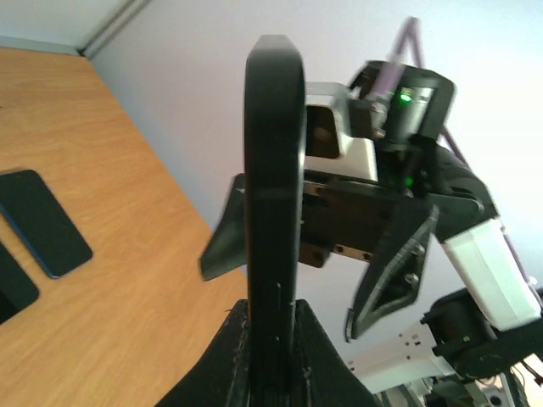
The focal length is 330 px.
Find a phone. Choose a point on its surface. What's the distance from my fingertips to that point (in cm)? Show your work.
Where the fingertips would meet: pixel (271, 318), depth ≈ 9.5 cm
Phone: pixel (30, 208), depth ≈ 41.7 cm
Forward = object depth − fingertip depth = 41.7 − 9.5 = 32.2 cm
Right of the fingertips ≈ -30.2 cm
Down from the fingertips ≈ -2.5 cm
Distance = √(forward² + right² + down²) = √(32.2² + (-30.2)² + (-2.5)²) = 44.2 cm
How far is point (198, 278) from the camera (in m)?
0.642
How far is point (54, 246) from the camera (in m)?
0.420
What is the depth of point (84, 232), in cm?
47.4
